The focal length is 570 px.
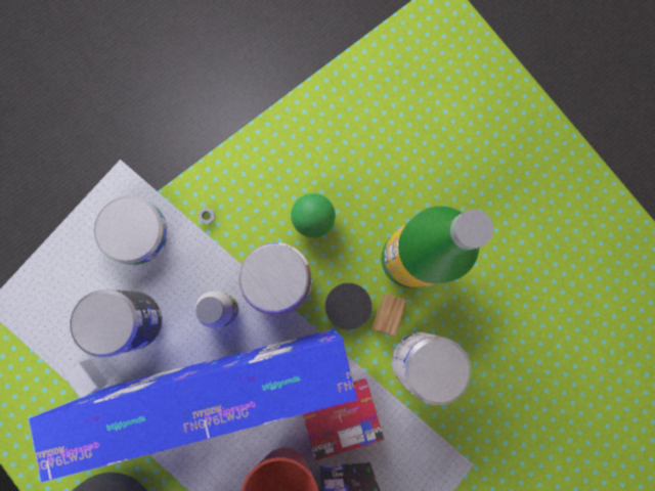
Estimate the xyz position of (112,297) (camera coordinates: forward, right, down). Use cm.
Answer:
(62.3, -23.5, 5.6)

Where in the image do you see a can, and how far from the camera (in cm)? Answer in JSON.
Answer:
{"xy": [432, 367], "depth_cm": 62.5}

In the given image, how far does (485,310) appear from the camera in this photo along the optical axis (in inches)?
29.24

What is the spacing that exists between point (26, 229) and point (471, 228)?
4.074ft

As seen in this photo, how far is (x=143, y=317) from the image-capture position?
25.51 inches

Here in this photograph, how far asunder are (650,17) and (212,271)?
136.2 cm

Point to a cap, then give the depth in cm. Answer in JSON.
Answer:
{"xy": [348, 306], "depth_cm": 72.7}

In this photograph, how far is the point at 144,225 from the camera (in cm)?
70.7

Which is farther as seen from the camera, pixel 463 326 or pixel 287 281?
pixel 463 326

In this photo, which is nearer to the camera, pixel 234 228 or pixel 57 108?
pixel 234 228

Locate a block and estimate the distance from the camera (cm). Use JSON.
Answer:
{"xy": [85, 377], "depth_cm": 68.4}

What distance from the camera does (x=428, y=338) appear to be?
634 millimetres

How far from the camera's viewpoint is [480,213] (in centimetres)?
44.9

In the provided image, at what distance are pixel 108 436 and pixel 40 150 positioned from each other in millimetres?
1084

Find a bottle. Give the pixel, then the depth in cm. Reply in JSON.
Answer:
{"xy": [217, 309], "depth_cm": 63.9}

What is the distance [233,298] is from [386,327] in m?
0.19

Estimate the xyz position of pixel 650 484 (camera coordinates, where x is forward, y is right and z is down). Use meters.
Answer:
(0.725, 0.410, 0.303)

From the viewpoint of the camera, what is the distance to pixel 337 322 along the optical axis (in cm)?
72.5

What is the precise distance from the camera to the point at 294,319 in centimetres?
73.4

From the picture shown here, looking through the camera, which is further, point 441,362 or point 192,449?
point 192,449

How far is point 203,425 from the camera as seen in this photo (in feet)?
1.70
